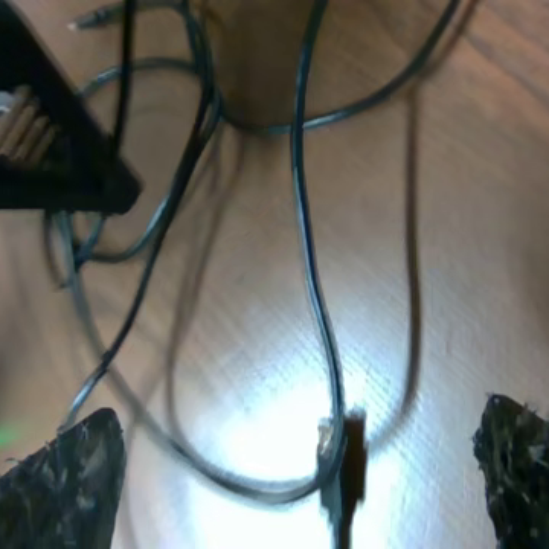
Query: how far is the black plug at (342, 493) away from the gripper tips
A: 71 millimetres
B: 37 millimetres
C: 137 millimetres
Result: C: 137 millimetres
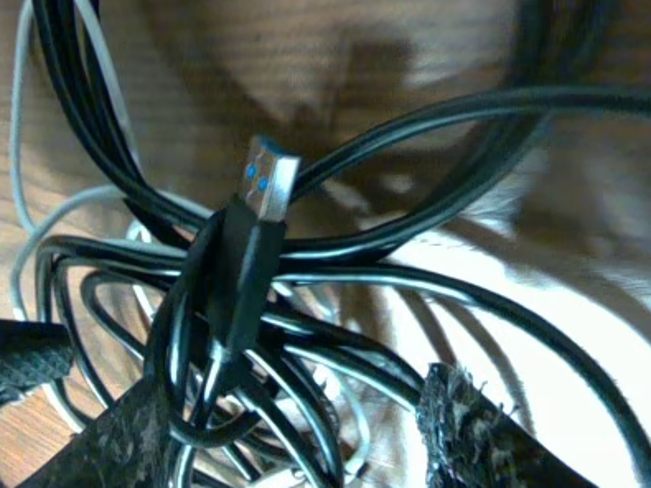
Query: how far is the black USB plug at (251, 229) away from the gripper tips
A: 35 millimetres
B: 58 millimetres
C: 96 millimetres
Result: A: 35 millimetres
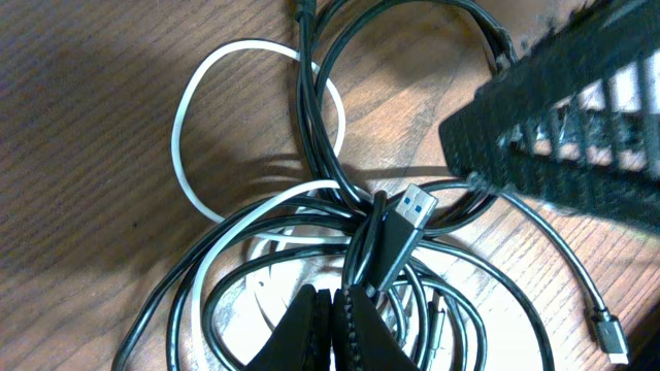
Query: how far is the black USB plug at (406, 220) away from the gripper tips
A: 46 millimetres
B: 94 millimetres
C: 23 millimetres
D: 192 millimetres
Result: A: 46 millimetres
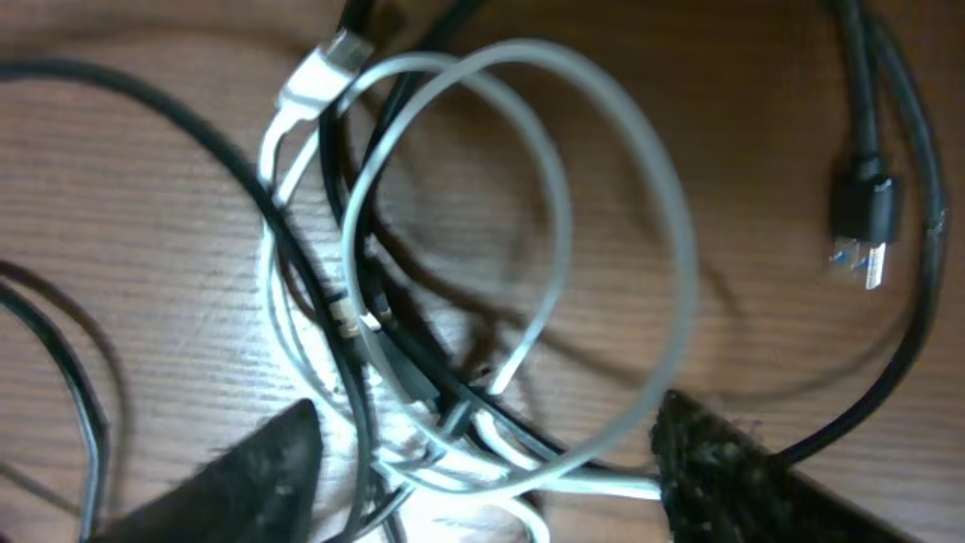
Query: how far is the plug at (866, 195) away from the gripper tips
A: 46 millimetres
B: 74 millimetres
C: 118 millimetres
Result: C: 118 millimetres
